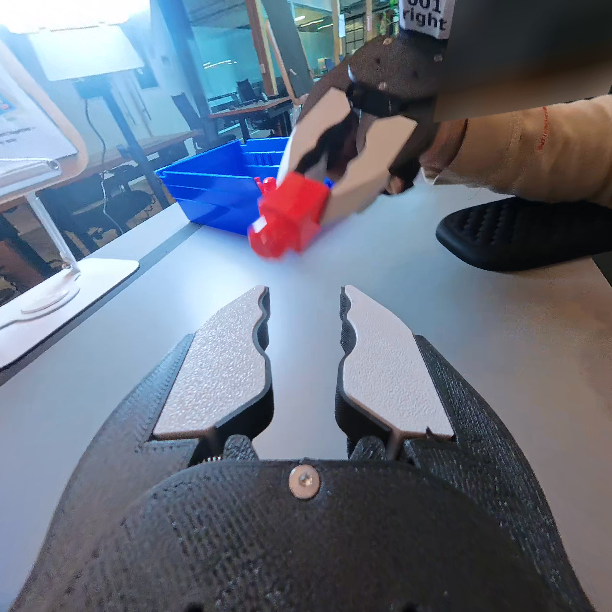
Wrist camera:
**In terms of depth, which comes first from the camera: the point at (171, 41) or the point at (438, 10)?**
The point at (438, 10).

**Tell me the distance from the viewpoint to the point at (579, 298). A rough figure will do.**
About 23 centimetres.

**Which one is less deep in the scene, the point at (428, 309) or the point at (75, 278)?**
The point at (428, 309).

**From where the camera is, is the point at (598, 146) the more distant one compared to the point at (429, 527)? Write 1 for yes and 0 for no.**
1

